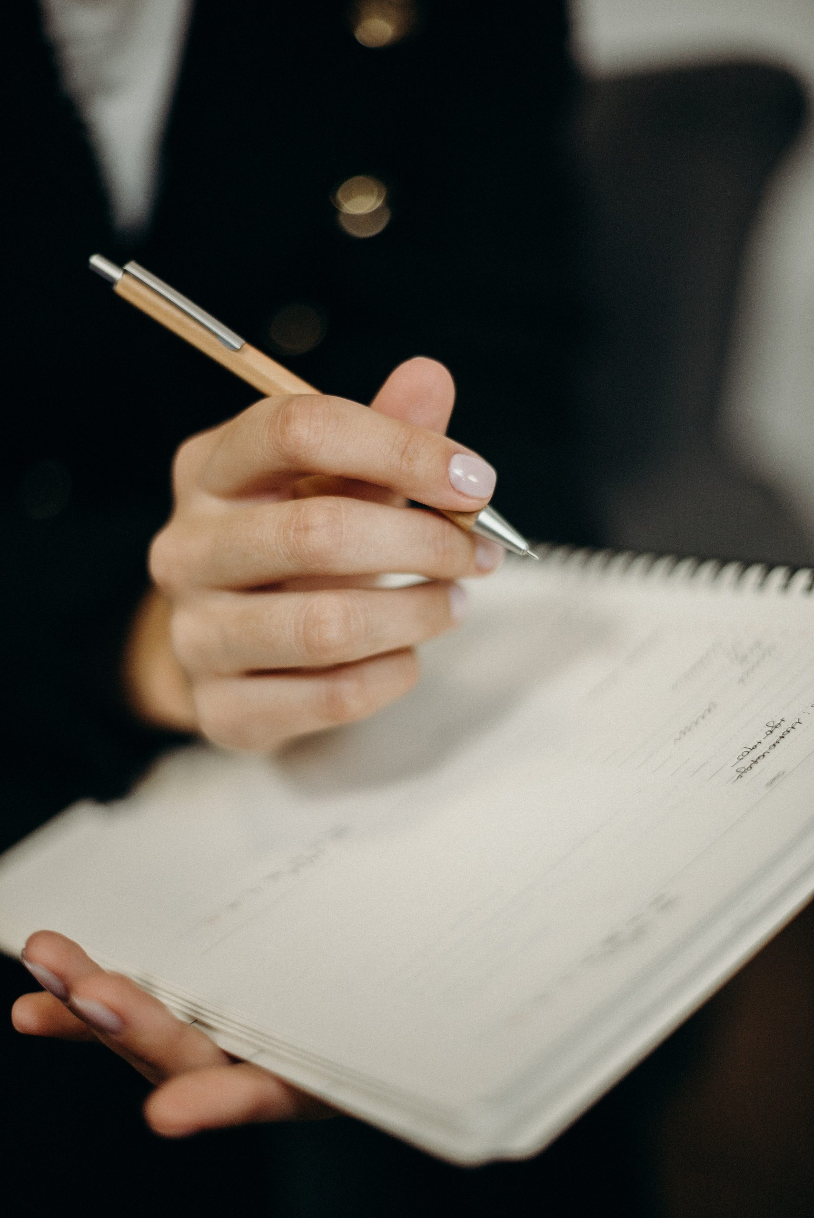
distance from the surface at (419, 407) to the silver pen clip near (167, 295) is roughly 7.1 cm
Looking through the camera, the silver pen clip is about 25.3 cm away.
The depth of the surface at (540, 875) is 21.8 cm.
Going straight from the surface at (362, 1040) to the surface at (796, 838) covers 9.8 cm.
Relative to the camera, the surface at (419, 407) sits at a depth of 25.4 cm.
In camera coordinates, the surface at (362, 1040) has a depth of 19.5 cm.
In camera coordinates, the surface at (796, 838) has a depth of 20.2 cm.
